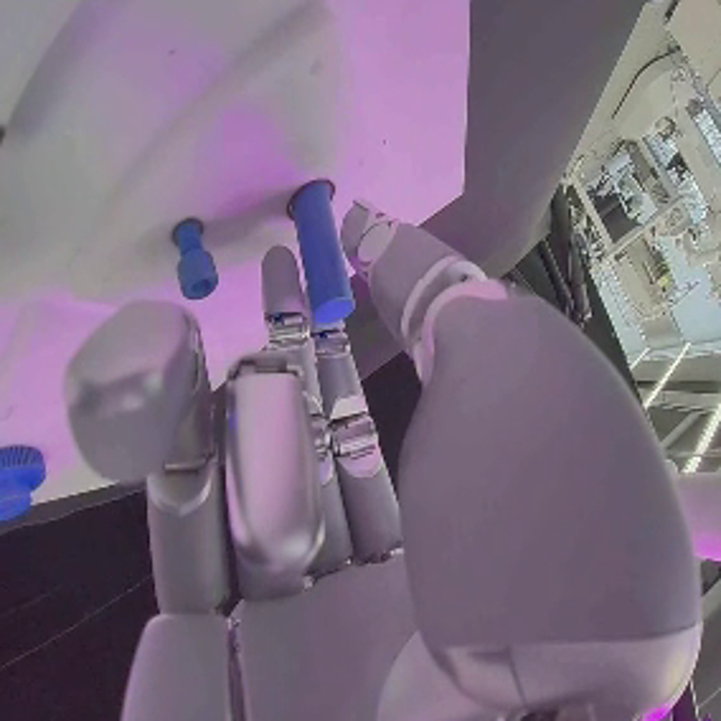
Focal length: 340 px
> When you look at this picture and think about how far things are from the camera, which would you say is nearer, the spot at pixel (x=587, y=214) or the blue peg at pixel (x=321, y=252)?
The blue peg at pixel (x=321, y=252).
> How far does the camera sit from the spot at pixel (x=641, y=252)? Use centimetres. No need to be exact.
235cm.
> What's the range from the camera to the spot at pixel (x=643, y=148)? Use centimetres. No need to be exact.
220cm.
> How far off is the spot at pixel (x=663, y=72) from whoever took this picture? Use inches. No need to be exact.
52in.
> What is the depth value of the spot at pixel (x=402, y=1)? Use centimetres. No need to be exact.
8cm.
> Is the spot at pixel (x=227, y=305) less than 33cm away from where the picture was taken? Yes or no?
Yes.
